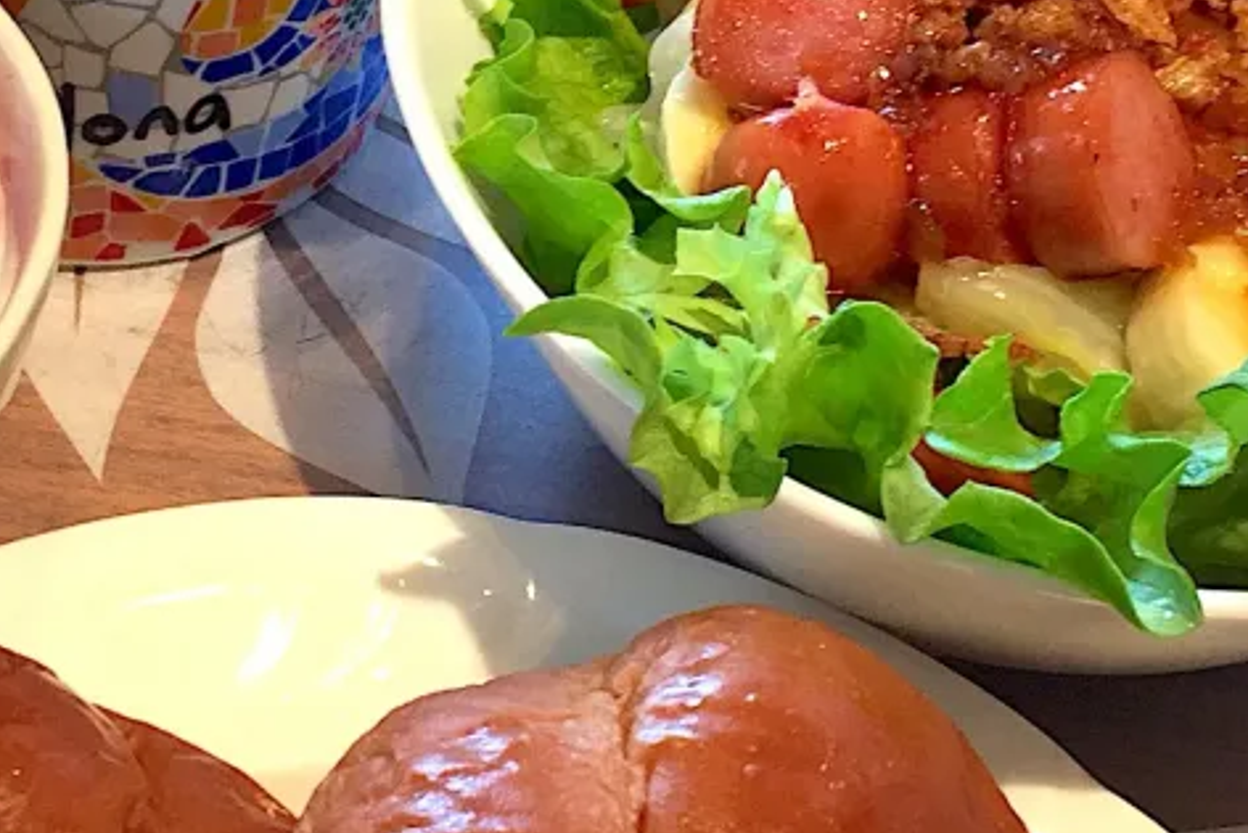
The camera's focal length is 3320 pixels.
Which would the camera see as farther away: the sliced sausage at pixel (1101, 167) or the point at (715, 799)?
sliced sausage at pixel (1101, 167)
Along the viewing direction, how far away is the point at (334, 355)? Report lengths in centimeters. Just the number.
41.6
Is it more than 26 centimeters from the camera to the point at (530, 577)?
Yep
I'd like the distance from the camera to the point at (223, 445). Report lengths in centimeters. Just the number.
40.7
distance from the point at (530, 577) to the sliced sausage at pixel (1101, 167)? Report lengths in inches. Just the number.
3.1
